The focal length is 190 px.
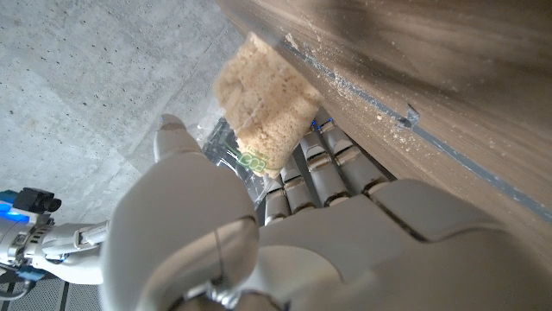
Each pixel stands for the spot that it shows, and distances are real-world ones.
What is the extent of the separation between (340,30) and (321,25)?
30 mm

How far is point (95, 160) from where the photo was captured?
0.864 meters

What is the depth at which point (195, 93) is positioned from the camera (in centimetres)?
89.1

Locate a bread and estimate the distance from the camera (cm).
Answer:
[262,109], 11.7 cm

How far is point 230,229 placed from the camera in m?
0.047

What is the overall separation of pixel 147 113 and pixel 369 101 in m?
0.919

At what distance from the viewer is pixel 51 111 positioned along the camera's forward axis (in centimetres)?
69.1

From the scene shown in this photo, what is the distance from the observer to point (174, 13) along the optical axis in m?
0.694

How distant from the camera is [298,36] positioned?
0.884 feet

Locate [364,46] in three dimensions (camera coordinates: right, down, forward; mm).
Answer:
(78, -89, 162)

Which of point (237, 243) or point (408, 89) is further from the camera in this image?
point (408, 89)

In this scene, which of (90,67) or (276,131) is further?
(90,67)

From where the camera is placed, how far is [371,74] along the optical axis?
187 mm

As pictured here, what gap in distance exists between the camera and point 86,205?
0.982 meters

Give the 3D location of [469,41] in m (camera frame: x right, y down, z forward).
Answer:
(0.095, -0.052, 0.092)

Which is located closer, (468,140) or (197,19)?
(468,140)

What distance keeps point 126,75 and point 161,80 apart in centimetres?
11.8

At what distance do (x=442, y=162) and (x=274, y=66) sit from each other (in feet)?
0.667
